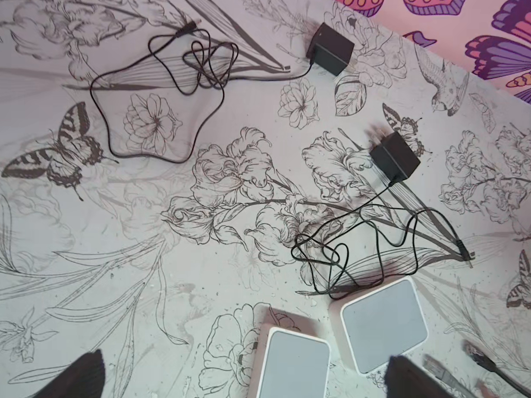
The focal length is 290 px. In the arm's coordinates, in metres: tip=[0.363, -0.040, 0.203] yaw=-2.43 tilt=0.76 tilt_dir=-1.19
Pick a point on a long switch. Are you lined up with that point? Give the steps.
Long switch: at (288, 396)
Where the gripper would land if lowered vertically: (178, 315)
Offset right in the image: about 0.101 m
Offset up in the image: about -0.067 m
Image right, in the arm's axes = (cos(yaw), sin(yaw)) = (cos(-2.43), sin(-2.43)) = (-0.757, -0.653)
Image up, in the arm's axes = (-sin(yaw), cos(yaw)) = (0.653, -0.757)
Move = offset right * image right + offset up * image up = 0.101 * (-0.757, -0.653) + (-0.067) * (0.653, -0.757) = (-0.120, -0.015) m
New position = tip + move = (0.363, -0.040) + (-0.120, -0.015) = (0.243, -0.055) m
Distance to move = sqrt((-0.120)^2 + (-0.015)^2) = 0.121 m
Lined up (within 0.02 m)? 0.121 >= 0.02, so no
